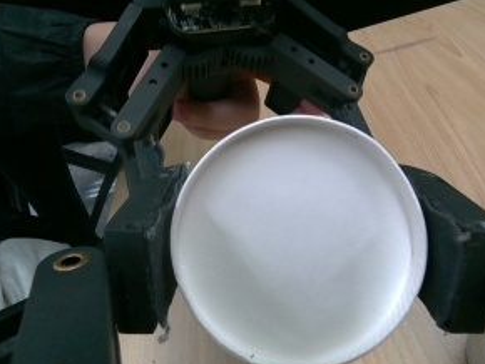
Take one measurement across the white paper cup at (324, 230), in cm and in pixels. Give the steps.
Actual span: about 5.3 cm
Edge pixels: (188, 298), (410, 188)
Span in the image = sqrt((410 - 188)^2 + (298 - 188)^2) = 248 px
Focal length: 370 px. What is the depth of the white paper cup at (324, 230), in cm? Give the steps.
Distance from the camera = focal length * actual span / span in the image = 370 * 5.3 / 248 = 7.9 cm
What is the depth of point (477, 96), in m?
0.349
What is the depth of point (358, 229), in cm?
7.9
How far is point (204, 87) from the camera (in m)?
0.199
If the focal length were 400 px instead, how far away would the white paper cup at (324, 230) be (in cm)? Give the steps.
Distance from the camera = focal length * actual span / span in the image = 400 * 5.3 / 248 = 8.5 cm
